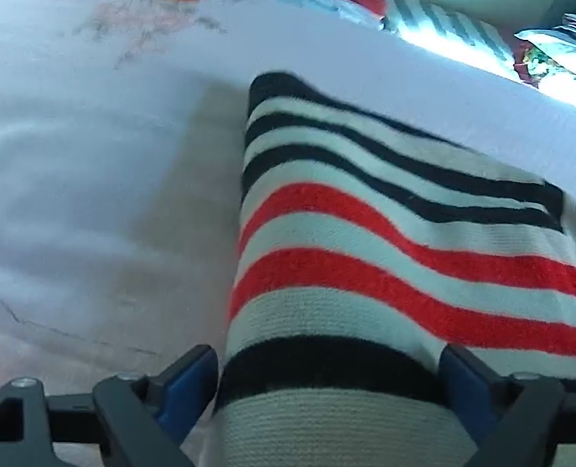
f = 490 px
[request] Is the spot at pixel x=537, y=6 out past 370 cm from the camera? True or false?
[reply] False.
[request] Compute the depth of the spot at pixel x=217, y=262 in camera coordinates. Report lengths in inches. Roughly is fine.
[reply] Somewhere near 8 in.
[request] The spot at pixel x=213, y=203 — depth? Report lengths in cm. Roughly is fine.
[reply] Approximately 24 cm.
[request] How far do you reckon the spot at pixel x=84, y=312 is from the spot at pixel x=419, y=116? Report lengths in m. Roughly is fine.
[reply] Around 0.28 m, point to point.
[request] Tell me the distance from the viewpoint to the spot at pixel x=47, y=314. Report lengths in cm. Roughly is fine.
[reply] Depth: 17 cm.
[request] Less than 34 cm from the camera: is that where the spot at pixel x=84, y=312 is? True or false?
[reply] True.
